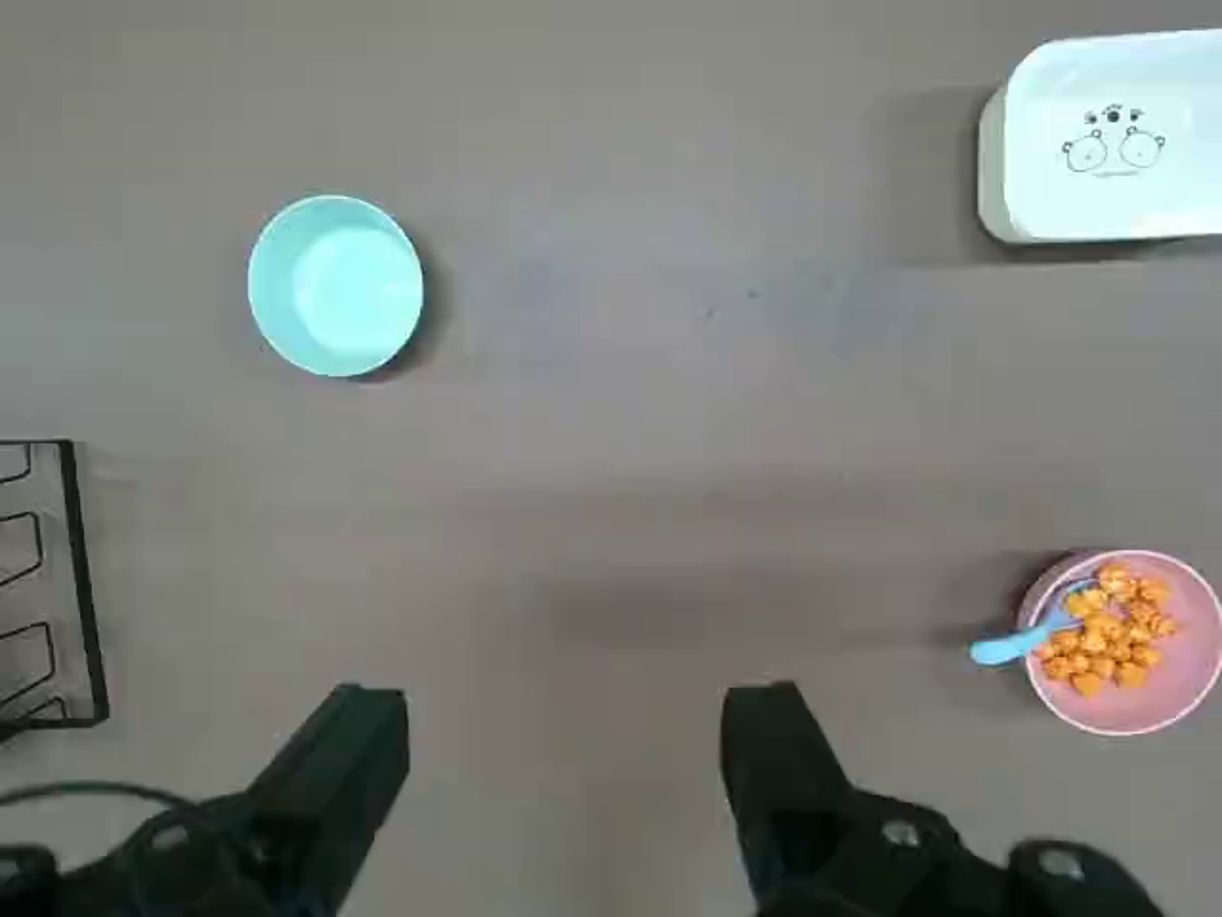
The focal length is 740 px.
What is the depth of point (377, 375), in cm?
54.5
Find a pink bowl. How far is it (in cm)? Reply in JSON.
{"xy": [1186, 675], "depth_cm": 51.8}
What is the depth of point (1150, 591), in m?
0.530
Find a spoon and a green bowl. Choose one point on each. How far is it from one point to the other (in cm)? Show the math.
Spoon: at (1016, 644), depth ≈ 49.5 cm
Green bowl: at (337, 285), depth ≈ 53.5 cm
Offset across the image ≈ 53.6 cm
Depth offset = 53.5 - 49.5 = 4.0 cm
Total distance = sqrt(offset across the image^2 + depth offset^2) = sqrt(53.6^2 + 4.0^2) = 53.7 cm
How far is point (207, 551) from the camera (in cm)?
56.6
